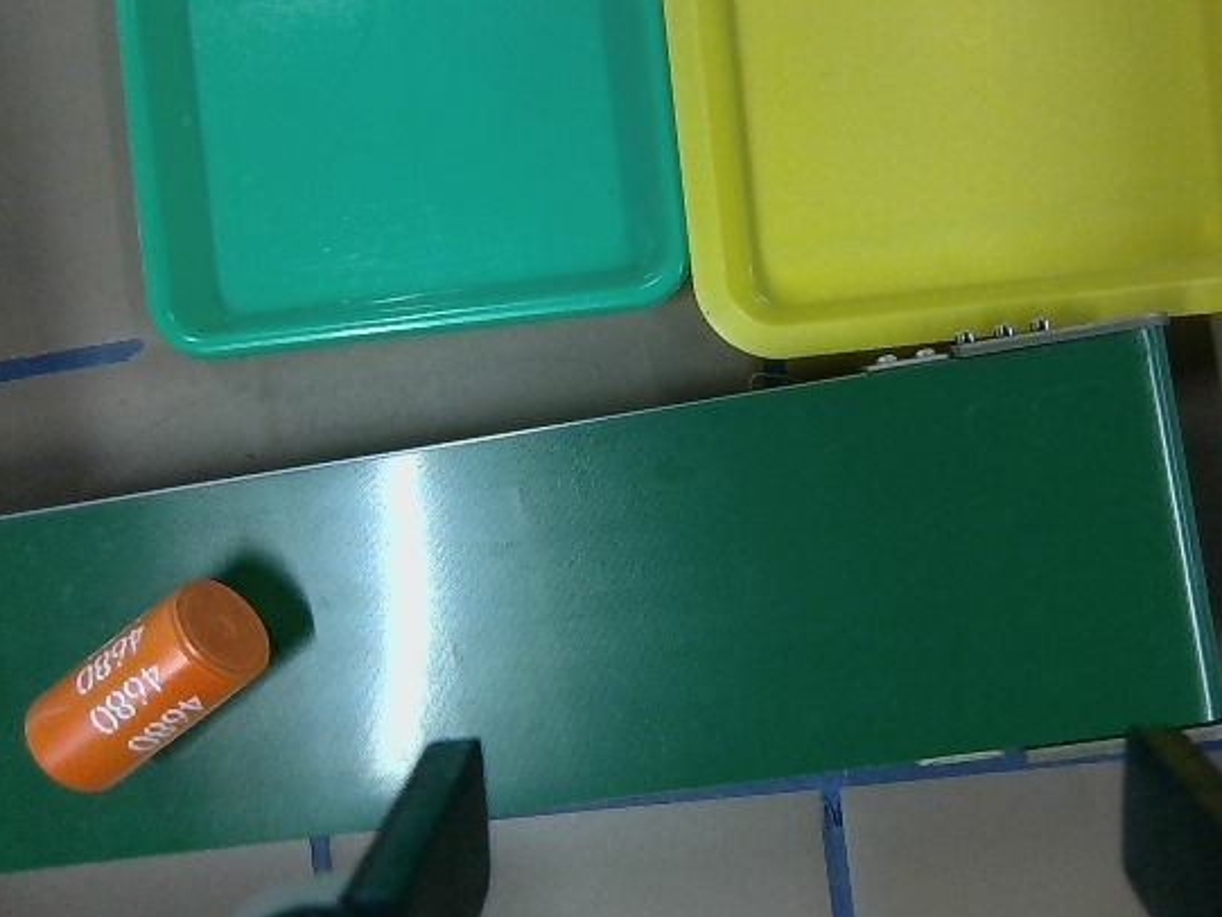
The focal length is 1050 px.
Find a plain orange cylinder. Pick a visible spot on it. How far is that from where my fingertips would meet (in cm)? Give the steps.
Where the fingertips would meet: pixel (798, 757), depth: about 16.0 cm
Plain orange cylinder: pixel (197, 649), depth: about 40.5 cm
Forward = object depth - fingertip depth = 40.5 - 16.0 = 24.5 cm
Right of the fingertips: about -21.4 cm
Down from the fingertips: about 4.7 cm
Straight-line distance = sqrt(forward^2 + right^2 + down^2) = sqrt(24.5^2 + (-21.4)^2 + 4.7^2) = 32.9 cm
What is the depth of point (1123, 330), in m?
0.395
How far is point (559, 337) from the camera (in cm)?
48.6
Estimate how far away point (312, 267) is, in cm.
49.5
